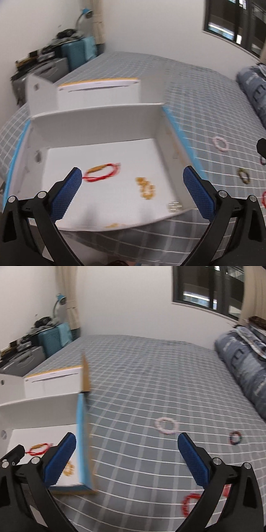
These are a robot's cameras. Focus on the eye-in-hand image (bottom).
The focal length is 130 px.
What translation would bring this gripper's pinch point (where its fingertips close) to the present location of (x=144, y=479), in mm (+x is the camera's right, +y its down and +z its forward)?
(33, 151, 122)

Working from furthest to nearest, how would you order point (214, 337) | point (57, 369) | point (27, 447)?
point (214, 337) > point (57, 369) > point (27, 447)

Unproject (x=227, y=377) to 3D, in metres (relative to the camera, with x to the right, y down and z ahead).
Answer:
(0.671, -0.156, 0.705)

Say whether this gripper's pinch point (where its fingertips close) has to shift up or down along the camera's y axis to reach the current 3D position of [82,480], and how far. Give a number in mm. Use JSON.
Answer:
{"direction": "down", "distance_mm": 88}

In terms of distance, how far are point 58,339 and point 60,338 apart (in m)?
0.021

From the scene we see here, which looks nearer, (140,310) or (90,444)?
(90,444)

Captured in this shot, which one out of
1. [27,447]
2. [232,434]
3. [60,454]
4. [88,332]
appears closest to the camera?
[60,454]

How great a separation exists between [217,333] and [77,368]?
1207mm

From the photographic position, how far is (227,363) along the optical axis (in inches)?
29.63

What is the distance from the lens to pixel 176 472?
0.262m

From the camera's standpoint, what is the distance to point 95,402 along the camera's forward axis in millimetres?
459

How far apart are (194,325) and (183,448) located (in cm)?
119.9

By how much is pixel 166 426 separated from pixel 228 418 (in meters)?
0.288

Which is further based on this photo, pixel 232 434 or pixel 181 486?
pixel 232 434

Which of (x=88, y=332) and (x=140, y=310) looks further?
(x=88, y=332)

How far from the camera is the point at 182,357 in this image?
2.817ft

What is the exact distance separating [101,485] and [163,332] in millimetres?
1198

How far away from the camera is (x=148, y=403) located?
0.473 m

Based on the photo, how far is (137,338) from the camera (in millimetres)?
1078

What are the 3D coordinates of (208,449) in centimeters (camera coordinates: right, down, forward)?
(22.6, 15.0, 30.7)

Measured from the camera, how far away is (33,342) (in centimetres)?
78.6

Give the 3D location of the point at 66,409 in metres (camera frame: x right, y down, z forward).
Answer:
(-0.191, 0.030, 0.324)

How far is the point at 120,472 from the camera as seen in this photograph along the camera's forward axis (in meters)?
0.263

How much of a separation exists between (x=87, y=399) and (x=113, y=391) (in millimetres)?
112

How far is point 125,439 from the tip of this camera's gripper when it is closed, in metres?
0.222

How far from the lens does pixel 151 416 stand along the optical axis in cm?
41.9

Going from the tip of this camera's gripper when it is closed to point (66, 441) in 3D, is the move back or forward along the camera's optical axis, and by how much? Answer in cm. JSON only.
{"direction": "back", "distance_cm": 4.2}
